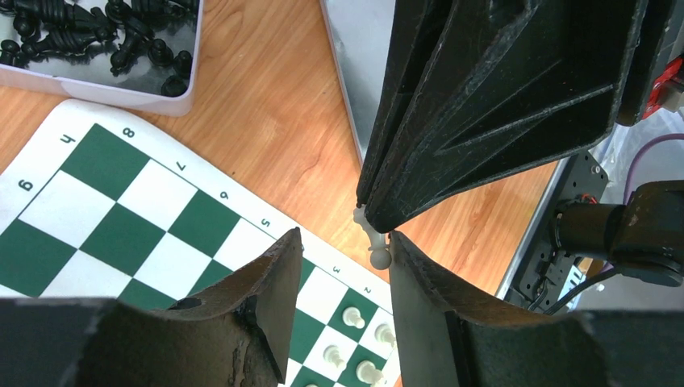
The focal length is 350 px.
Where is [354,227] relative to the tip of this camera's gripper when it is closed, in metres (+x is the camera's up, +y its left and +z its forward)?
(-0.010, -0.007, 0.158)

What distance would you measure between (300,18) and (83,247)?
0.755 feet

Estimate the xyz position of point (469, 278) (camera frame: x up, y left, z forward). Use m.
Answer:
(-0.085, -0.127, 0.365)

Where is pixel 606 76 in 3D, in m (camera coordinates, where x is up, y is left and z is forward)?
(0.031, -0.066, 0.088)

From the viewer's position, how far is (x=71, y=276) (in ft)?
0.73

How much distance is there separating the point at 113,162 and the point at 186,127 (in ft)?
0.17

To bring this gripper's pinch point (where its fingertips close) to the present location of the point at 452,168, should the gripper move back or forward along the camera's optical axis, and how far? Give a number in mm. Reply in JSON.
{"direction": "back", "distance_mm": 37}

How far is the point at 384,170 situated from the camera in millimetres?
108

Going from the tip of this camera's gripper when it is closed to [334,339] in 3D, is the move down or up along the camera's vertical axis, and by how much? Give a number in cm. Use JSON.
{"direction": "down", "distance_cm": 10.5}

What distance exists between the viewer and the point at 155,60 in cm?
23.2

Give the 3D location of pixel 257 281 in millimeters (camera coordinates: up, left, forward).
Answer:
(-22, 23, 89)

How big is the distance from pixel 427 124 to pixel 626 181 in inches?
20.01

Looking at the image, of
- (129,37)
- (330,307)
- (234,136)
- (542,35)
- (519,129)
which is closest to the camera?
(542,35)

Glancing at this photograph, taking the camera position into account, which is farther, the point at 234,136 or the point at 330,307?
the point at 330,307

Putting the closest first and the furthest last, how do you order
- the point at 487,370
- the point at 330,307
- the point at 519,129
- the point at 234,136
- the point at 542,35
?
the point at 487,370, the point at 542,35, the point at 519,129, the point at 234,136, the point at 330,307

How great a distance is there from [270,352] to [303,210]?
20.6 cm

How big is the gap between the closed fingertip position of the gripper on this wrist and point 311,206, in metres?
0.14

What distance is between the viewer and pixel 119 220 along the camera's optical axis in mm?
233

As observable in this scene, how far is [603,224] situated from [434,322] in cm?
37.5

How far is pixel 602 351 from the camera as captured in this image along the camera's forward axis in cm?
3.2

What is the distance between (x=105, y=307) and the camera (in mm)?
34

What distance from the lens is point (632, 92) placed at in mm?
92

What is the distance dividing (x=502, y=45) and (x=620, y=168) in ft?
1.74

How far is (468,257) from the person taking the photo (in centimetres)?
36.3

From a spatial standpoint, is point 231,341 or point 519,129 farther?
point 519,129

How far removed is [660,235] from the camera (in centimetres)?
29.6
